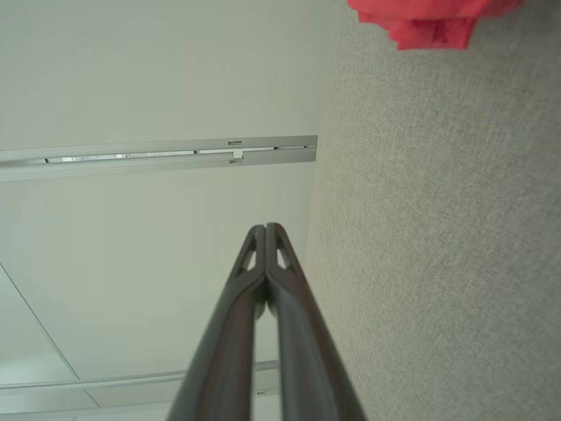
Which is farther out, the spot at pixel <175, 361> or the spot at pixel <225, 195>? The spot at pixel <175, 361>.
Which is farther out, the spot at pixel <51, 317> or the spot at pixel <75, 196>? The spot at pixel <51, 317>.
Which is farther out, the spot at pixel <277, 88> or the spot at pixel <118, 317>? The spot at pixel <118, 317>.
